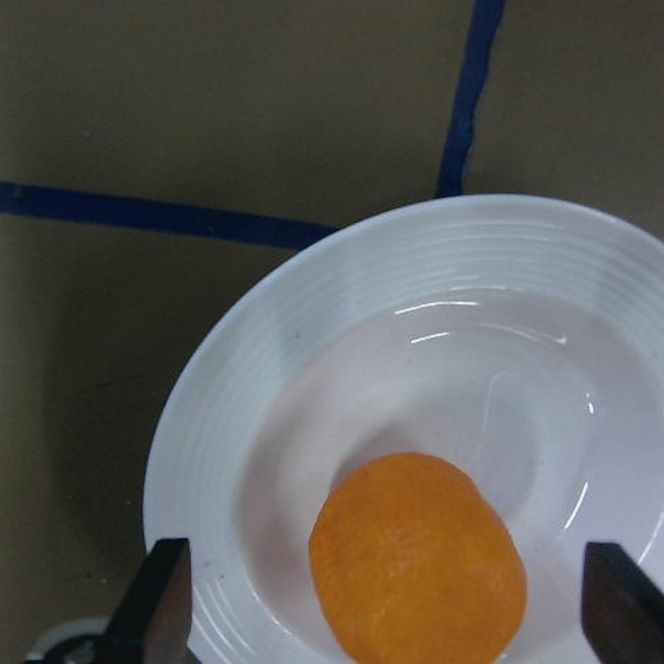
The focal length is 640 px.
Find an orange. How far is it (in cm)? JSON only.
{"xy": [417, 566], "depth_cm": 18.9}
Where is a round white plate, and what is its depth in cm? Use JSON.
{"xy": [524, 339], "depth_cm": 21.5}
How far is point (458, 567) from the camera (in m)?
0.190
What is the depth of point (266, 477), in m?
0.220
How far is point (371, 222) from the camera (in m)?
0.177
